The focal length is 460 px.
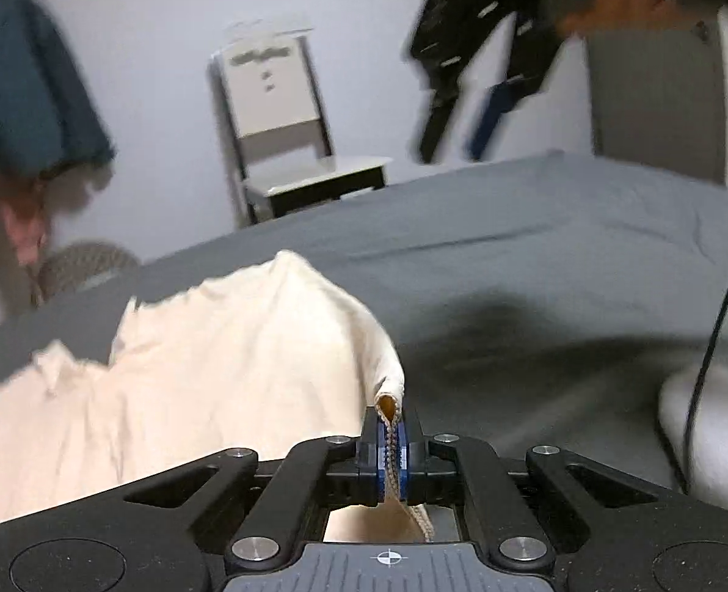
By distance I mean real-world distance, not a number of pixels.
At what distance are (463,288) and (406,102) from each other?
1715 mm

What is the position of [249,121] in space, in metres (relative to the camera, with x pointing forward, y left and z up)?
(1.616, 0.427, 0.647)

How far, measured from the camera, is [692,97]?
2.095 metres

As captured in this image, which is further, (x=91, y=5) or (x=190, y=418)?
(x=91, y=5)

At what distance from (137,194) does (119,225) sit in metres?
0.129

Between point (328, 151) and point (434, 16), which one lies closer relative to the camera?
point (434, 16)

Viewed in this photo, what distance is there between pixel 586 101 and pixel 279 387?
288.8cm

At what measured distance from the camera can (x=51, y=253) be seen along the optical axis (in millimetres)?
1429

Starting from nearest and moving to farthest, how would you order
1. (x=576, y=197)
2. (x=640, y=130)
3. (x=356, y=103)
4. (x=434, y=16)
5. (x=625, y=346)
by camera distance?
(x=434, y=16)
(x=625, y=346)
(x=576, y=197)
(x=356, y=103)
(x=640, y=130)

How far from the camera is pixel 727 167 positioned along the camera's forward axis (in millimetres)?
2124

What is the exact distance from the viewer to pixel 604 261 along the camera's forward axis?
445 millimetres

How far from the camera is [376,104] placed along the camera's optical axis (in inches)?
73.56

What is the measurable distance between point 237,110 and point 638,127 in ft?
7.714

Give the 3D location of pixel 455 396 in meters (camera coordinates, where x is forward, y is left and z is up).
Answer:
(0.298, -0.060, -0.066)

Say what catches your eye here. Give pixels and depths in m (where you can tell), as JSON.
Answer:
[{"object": "grey bed sheet", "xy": [543, 263], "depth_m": 0.461}, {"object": "white chair", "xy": [280, 129], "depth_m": 1.701}, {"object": "teal jacket", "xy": [11, 86]}, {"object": "cream garment", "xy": [195, 367]}]

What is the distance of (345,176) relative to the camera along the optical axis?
4.657 feet

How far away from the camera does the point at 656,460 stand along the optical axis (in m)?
0.214

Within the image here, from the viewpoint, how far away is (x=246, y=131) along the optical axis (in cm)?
162.3
